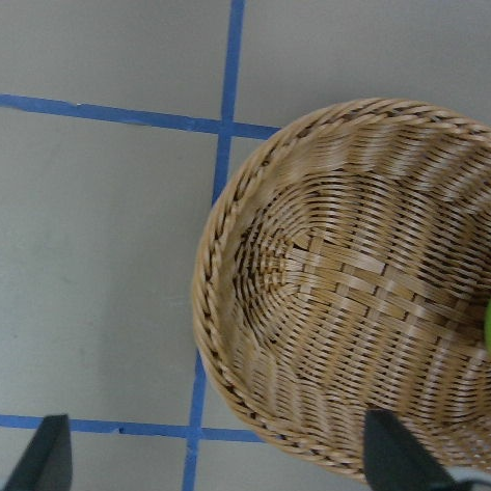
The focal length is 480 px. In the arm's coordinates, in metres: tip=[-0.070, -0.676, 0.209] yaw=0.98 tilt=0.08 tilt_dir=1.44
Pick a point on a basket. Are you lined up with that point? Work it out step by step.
Basket: pixel (353, 256)
Where the gripper would land: (176, 309)
Error right in the picture ≈ 0.131 m
Error up in the picture ≈ 0.037 m
Picture right, in the arm's axes = (cos(yaw), sin(yaw)) = (cos(0.98), sin(0.98)) = (0.557, 0.830)
Picture up, in the arm's axes = (-sin(yaw), cos(yaw)) = (-0.830, 0.557)
Move = error right × picture right + error up × picture up = 0.131 × (0.557, 0.830) + 0.037 × (-0.830, 0.557) = (0.042, 0.129) m
Target = tip + move = (-0.070, -0.676) + (0.042, 0.129) = (-0.028, -0.547) m
Distance to move = √(0.042² + 0.129²) = 0.136 m
Lined up (within 0.02 m)? 0.136 ≥ 0.02, so no
